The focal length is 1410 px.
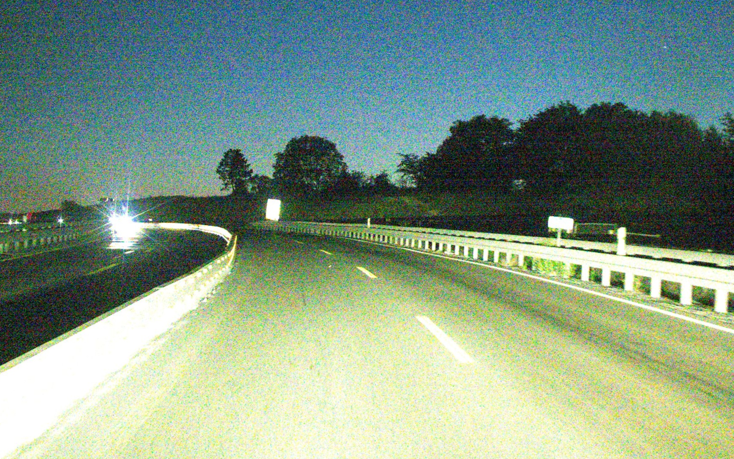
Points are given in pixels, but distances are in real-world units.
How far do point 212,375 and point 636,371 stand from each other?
404 centimetres

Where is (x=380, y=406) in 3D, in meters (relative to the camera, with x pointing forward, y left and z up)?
(10.72, -0.11, -1.34)

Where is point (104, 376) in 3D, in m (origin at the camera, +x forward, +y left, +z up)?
(11.70, 2.18, -1.21)

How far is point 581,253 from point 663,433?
22331mm

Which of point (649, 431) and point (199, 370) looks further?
point (199, 370)

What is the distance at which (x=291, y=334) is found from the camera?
16665 millimetres

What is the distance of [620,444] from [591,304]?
44.1 feet

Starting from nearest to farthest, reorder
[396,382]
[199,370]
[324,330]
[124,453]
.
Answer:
[124,453] → [396,382] → [199,370] → [324,330]

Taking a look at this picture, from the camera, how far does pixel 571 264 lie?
1327 inches

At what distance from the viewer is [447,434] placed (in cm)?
952

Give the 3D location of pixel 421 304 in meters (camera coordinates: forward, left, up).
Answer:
(22.27, -0.86, -1.17)

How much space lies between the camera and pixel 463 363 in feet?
45.6

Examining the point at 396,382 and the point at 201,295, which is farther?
the point at 201,295

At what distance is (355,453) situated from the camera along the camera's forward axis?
28.6 feet

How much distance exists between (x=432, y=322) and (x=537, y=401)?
766 centimetres

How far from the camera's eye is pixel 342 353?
14.7m

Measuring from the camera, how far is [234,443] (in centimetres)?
906

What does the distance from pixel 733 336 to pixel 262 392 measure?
754 centimetres

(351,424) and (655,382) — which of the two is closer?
(351,424)

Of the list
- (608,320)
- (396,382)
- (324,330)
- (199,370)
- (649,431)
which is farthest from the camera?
(608,320)

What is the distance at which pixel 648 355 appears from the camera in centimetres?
1479

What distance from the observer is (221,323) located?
59.3 feet

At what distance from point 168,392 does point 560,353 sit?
5.02m
